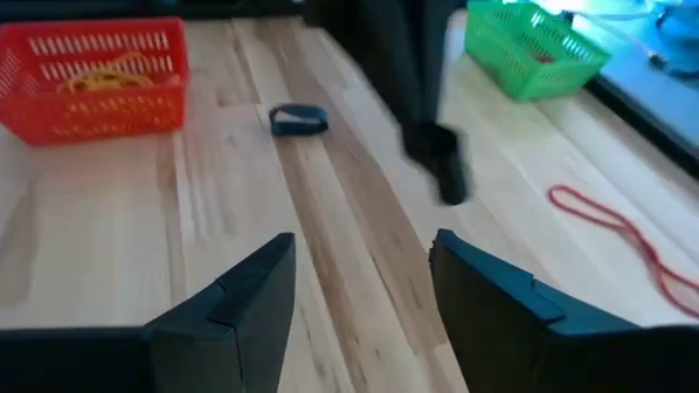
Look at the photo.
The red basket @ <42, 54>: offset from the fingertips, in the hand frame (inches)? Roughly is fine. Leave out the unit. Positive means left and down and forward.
[+11, -2, +11]

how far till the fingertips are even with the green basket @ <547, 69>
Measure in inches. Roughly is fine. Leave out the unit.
13

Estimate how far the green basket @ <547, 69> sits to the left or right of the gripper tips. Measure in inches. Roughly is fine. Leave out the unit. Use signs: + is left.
-9

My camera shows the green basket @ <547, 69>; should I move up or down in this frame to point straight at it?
up

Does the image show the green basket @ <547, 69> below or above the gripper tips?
above

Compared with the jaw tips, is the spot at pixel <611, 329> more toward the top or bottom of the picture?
bottom

